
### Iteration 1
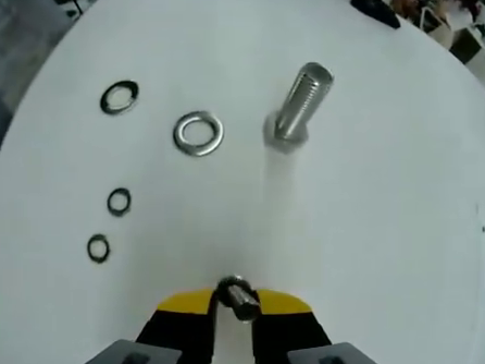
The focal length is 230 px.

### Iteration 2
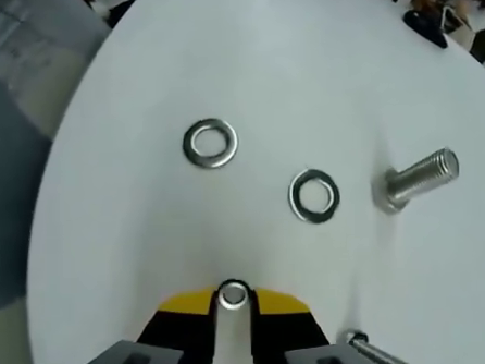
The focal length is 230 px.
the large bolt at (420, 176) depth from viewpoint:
10.4 cm
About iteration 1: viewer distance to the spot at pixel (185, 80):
17.1 cm
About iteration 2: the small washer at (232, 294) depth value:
12.0 cm
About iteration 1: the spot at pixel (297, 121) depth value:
13.5 cm
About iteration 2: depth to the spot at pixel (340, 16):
21.7 cm
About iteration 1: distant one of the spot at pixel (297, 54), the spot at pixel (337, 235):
the spot at pixel (297, 54)
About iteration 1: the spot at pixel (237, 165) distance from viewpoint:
15.3 cm
